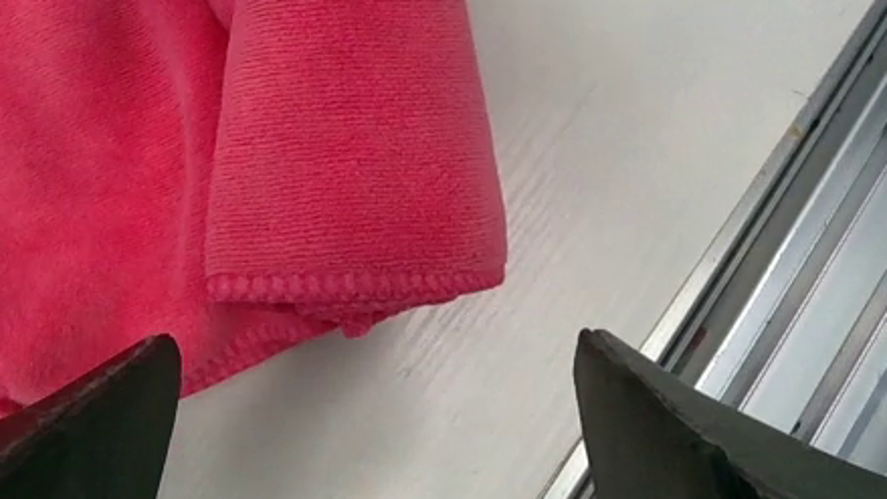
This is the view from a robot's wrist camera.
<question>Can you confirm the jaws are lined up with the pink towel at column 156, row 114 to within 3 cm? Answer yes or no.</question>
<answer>No</answer>
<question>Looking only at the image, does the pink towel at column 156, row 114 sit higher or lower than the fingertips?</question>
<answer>Higher</answer>
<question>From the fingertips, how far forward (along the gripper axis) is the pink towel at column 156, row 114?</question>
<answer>~8.3 cm</answer>
